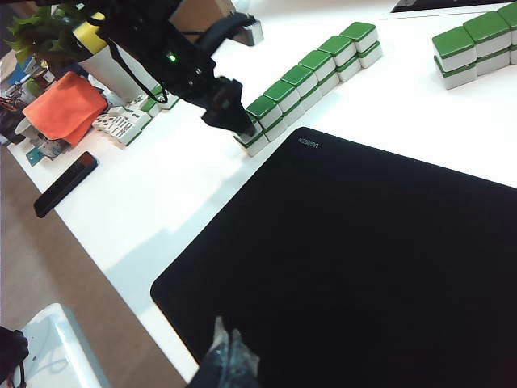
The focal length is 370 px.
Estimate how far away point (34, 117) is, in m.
0.823
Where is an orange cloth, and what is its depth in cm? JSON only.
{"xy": [65, 106], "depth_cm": 84.7}
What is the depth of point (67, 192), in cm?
73.1
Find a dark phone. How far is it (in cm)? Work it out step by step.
Position in the image: (67, 183)
Endpoints: (35, 212), (93, 156)
Span in the image = sqrt((93 - 35)**2 + (212 - 156)**2) = 81 px
Real span ~ 15.5 cm
Distance from the camera = focal length * real span / span in the image = 370 * 15.5 / 81 = 70.8 cm
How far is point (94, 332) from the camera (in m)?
1.557
